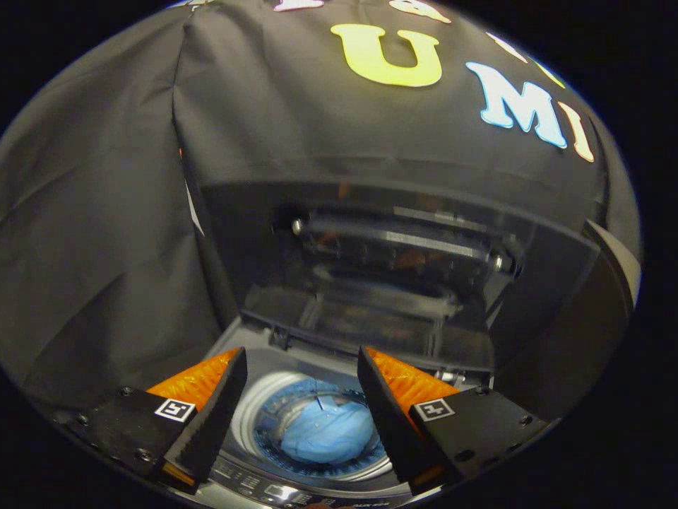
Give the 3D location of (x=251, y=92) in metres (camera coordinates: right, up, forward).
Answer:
(-0.207, 0.497, 0.416)

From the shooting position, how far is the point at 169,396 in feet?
0.192

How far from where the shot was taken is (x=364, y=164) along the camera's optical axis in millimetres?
585

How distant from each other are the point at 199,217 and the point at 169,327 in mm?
391

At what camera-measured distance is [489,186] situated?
0.567m

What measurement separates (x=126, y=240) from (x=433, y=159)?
872 mm

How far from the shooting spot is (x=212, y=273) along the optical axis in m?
0.626

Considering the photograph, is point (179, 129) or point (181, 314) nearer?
point (179, 129)

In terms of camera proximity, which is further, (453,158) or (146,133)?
(453,158)

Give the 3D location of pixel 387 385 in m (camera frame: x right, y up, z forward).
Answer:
(0.027, -0.074, 0.094)

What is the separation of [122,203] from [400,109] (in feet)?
2.560

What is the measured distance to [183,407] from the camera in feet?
0.169

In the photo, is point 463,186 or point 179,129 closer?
point 179,129

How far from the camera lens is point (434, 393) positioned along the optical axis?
0.270 feet

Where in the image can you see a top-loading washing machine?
(266, 488)

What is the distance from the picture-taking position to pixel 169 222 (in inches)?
18.86

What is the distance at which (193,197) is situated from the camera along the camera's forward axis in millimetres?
545

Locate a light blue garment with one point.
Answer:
[326, 433]

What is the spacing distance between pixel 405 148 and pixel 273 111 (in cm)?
37.4

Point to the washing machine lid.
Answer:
[387,283]
